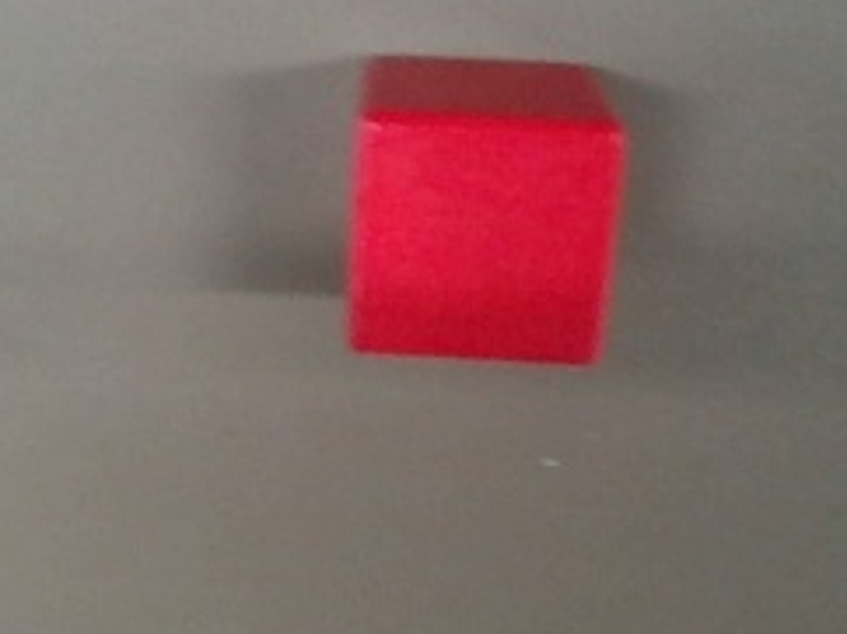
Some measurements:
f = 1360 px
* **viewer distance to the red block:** 10 inches
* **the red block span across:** 2 inches
